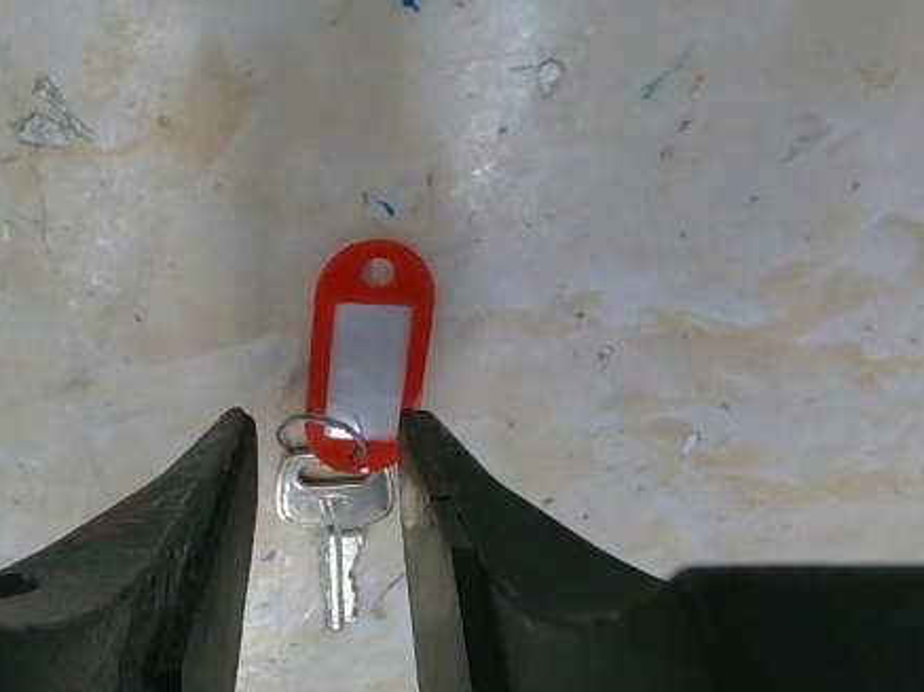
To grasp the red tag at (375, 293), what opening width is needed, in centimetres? 2.2 cm.
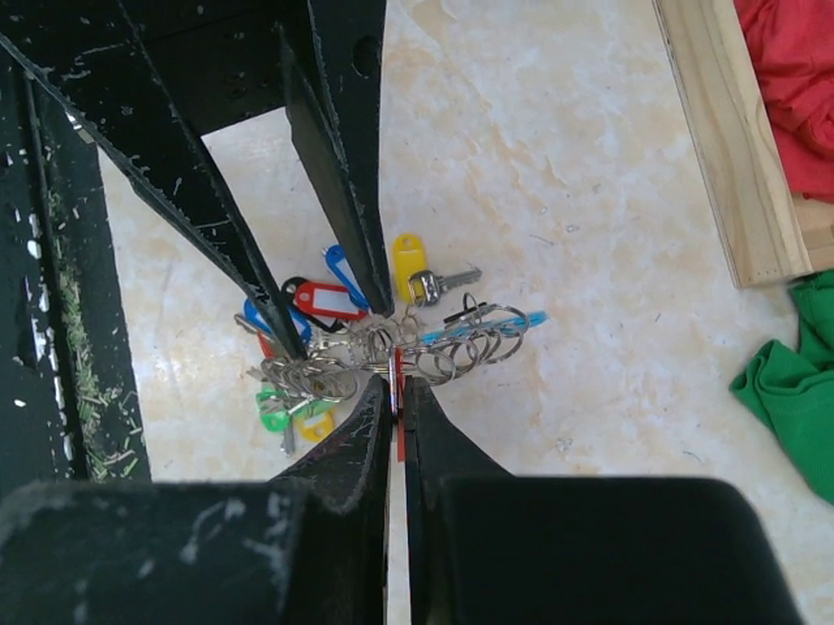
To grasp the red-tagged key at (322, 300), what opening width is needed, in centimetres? 2.1 cm.
